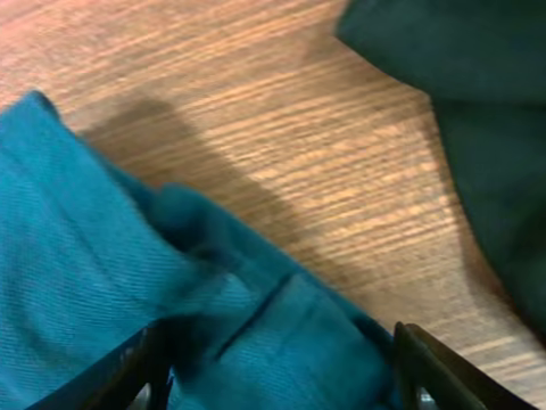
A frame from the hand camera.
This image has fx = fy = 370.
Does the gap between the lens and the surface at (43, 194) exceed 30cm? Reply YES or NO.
NO.
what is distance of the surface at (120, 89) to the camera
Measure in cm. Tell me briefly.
14.5cm, roughly.
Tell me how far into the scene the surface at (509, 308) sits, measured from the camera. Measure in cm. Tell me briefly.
Looks like 10.3cm.
